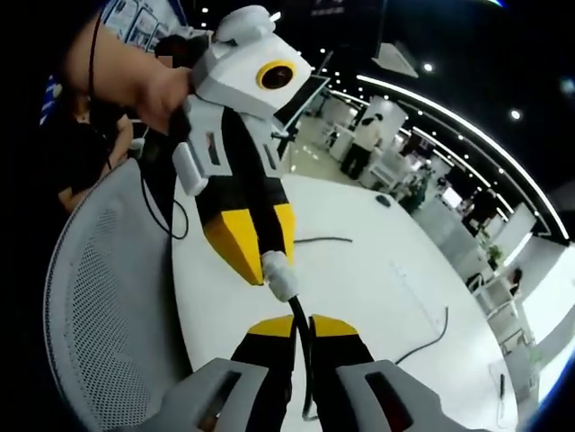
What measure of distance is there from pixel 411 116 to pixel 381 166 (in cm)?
329.4

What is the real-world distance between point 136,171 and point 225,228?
0.277 metres

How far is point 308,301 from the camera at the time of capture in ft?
1.079

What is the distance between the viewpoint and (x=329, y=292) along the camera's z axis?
366 millimetres

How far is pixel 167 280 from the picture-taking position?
0.813 feet

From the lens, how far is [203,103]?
102 millimetres

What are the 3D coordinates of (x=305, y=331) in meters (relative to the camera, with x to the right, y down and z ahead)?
(0.006, 0.068, 0.105)

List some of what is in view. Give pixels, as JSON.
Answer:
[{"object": "thin black cable", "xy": [298, 310]}]

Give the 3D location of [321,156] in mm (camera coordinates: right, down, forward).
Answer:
(556, -1462, 3944)

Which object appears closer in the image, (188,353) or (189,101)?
(189,101)

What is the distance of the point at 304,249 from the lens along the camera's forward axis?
1.421 ft

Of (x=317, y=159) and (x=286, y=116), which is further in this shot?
(x=317, y=159)

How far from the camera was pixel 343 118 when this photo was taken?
475.2cm

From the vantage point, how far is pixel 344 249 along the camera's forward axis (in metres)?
0.497

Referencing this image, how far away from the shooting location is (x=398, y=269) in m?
0.534

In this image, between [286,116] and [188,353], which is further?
[286,116]

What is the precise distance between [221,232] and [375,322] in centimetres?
38.7

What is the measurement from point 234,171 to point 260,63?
7.8cm
